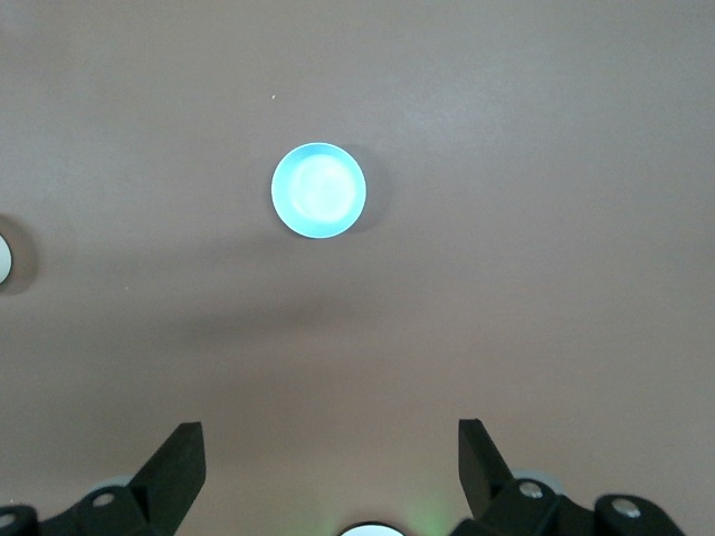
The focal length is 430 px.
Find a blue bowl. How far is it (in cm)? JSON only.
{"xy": [318, 189], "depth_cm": 58.3}
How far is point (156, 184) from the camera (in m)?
0.596
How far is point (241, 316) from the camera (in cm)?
63.6
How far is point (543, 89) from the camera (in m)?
0.552
